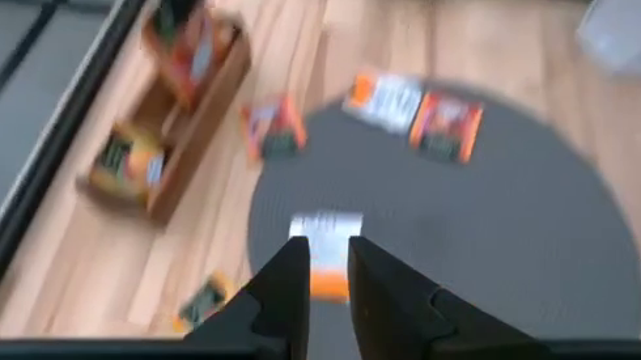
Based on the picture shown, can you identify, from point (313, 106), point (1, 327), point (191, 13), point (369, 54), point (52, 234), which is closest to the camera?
point (191, 13)

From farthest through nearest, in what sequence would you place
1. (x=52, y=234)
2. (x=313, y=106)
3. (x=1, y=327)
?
(x=313, y=106) → (x=52, y=234) → (x=1, y=327)

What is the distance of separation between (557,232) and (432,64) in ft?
0.783

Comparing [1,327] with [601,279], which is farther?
[601,279]

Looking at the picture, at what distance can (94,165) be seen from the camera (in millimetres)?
387

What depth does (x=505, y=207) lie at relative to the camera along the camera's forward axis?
438 millimetres

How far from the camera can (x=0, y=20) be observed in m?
1.736

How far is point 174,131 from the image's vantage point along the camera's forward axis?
46.4cm

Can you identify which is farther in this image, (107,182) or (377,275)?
(107,182)

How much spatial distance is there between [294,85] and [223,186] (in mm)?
155

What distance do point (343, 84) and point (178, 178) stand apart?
0.225 meters

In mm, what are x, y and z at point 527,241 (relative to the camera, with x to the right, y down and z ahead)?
(200, 60, 422)

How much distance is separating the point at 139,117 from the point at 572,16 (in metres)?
0.563

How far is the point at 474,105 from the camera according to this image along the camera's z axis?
495 millimetres

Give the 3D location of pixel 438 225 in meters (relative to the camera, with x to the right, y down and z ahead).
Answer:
(0.116, 0.045, 0.425)

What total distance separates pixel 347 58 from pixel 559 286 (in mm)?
337

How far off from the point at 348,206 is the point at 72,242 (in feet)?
0.912

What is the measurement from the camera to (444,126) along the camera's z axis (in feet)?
1.567

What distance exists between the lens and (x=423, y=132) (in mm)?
474

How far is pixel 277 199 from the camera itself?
433mm

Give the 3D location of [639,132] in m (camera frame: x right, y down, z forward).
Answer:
(0.353, -0.052, 0.493)

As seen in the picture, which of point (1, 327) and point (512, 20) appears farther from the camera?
point (512, 20)

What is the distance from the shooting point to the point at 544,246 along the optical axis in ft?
1.376
